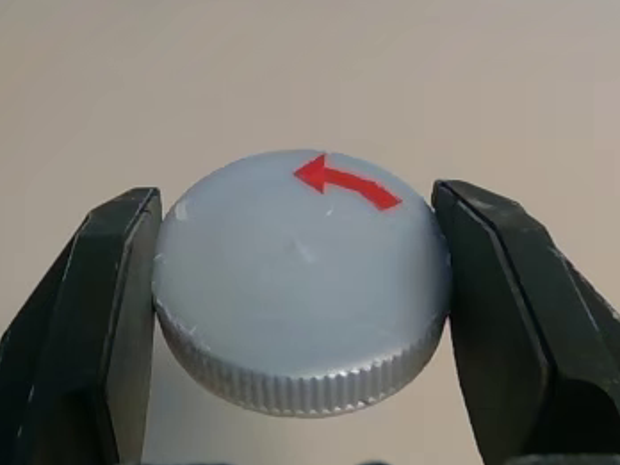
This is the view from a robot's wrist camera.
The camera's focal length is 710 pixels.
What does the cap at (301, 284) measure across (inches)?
1.9
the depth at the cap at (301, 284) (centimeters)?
11.1
